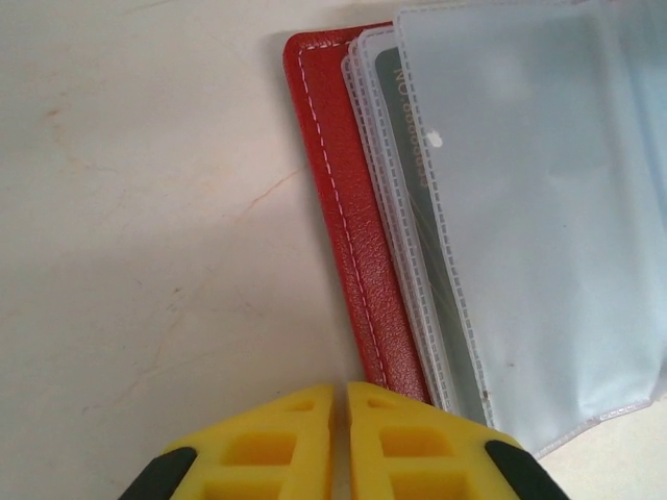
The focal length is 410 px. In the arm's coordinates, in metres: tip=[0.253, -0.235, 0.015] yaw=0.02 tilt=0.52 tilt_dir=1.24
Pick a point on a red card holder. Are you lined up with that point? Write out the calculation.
Red card holder: pixel (314, 56)
Where the gripper would land: (340, 401)
Gap right in the picture ≈ -0.006 m
Gap up in the picture ≈ 0.076 m
Picture right, in the arm's axes = (cos(yaw), sin(yaw)) = (cos(0.02), sin(0.02)) = (1.000, 0.020)
Picture up, in the arm's axes = (-sin(yaw), cos(yaw)) = (-0.020, 1.000)
Move = gap right * picture right + gap up * picture up = -0.006 * (1.000, 0.020) + 0.076 * (-0.020, 1.000) = (-0.008, 0.076) m
Target = tip + move = (0.253, -0.235) + (-0.008, 0.076) = (0.245, -0.159) m
Length of the move = sqrt((-0.008)^2 + 0.076^2) = 0.076 m
Lined up (within 0.02 m)? 0.076 >= 0.02, so no
